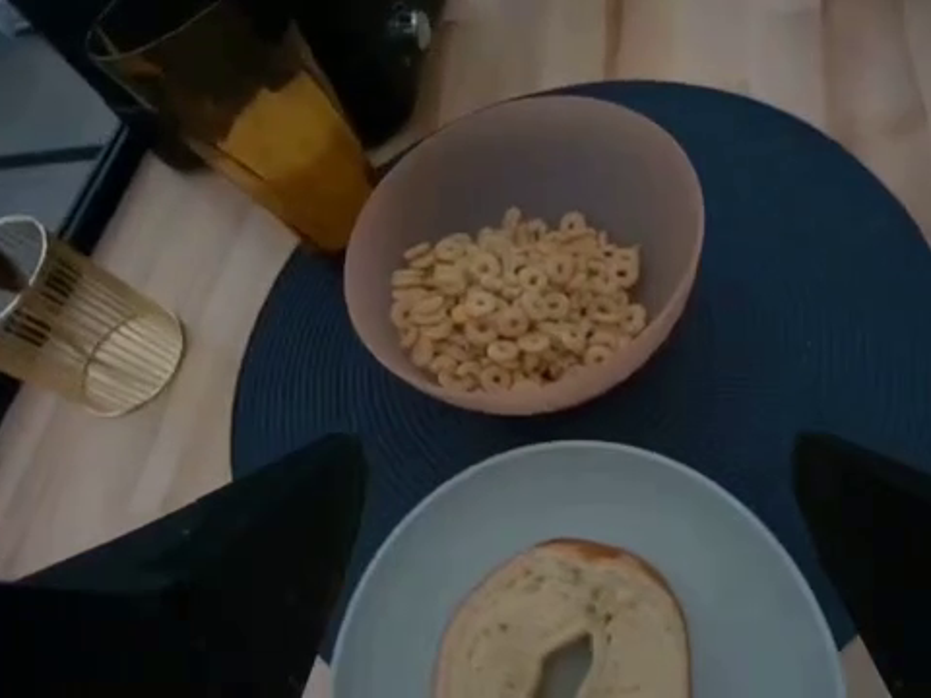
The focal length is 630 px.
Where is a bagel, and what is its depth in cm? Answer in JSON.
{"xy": [561, 621], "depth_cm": 24.1}
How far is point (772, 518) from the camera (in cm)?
26.8
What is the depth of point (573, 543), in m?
0.25
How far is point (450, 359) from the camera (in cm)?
30.9
